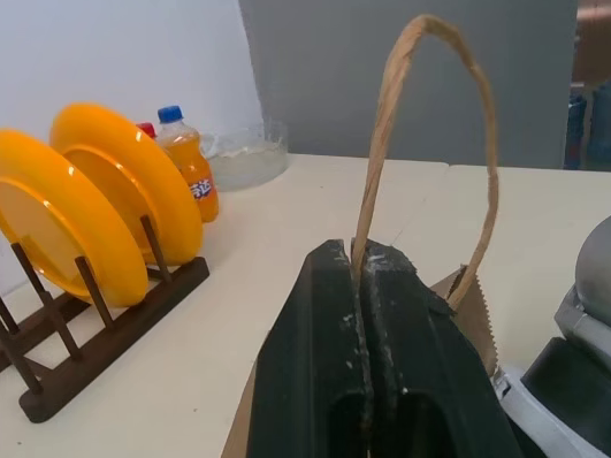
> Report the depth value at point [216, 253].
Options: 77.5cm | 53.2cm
53.2cm
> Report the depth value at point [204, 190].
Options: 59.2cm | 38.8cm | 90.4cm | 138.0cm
59.2cm
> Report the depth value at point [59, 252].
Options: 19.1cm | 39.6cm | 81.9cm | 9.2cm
39.6cm
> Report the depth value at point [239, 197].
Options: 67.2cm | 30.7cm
67.2cm
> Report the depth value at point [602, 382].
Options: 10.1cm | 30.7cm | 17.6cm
17.6cm
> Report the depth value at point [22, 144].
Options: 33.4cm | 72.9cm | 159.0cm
33.4cm
